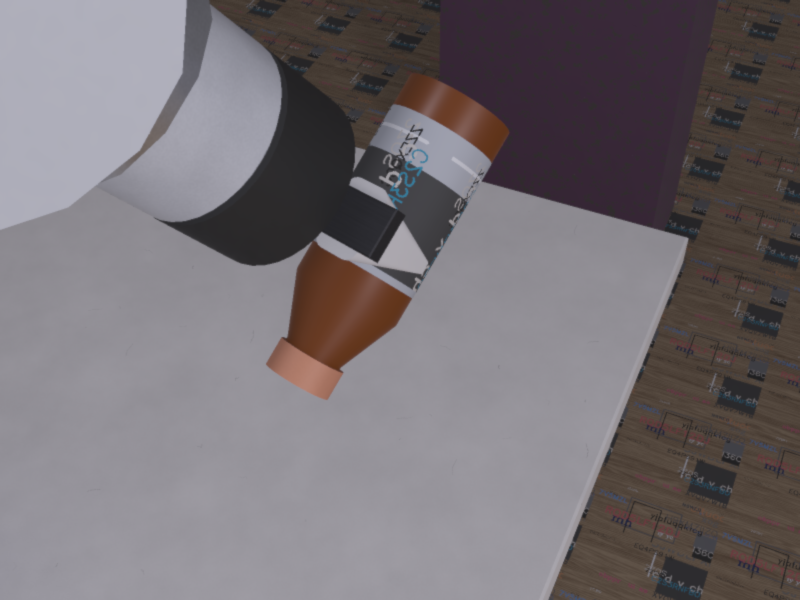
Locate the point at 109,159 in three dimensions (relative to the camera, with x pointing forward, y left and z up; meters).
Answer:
(0.289, 0.076, 0.037)

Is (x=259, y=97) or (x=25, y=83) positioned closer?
(x=25, y=83)

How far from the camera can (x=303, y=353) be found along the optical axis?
1.462ft

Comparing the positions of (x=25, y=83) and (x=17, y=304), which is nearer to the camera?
(x=25, y=83)

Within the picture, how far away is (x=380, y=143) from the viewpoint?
1.464 feet

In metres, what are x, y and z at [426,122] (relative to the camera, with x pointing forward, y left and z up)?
(0.438, -0.011, 0.071)

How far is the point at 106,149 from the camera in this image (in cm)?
28.7

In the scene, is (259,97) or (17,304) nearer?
(259,97)

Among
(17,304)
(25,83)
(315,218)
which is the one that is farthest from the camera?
(17,304)

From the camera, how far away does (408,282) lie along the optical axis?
0.45 m

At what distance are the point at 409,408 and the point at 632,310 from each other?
0.626ft

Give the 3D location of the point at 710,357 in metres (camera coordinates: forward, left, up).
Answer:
(1.920, -0.543, -0.101)

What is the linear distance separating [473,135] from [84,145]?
194 millimetres

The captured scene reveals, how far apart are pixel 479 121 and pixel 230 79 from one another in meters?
0.13

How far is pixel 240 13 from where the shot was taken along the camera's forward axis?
108.06 inches

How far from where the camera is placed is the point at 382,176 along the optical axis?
43.9cm

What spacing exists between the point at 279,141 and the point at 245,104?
0.063 ft

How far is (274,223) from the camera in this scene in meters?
0.37

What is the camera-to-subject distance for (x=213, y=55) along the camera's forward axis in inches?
13.04

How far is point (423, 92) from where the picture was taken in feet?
1.45

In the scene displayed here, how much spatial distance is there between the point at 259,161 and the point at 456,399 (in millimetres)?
432

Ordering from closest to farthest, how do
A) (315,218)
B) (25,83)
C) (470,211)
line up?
(25,83) → (315,218) → (470,211)

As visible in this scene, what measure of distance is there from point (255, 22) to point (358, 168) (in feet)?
7.79
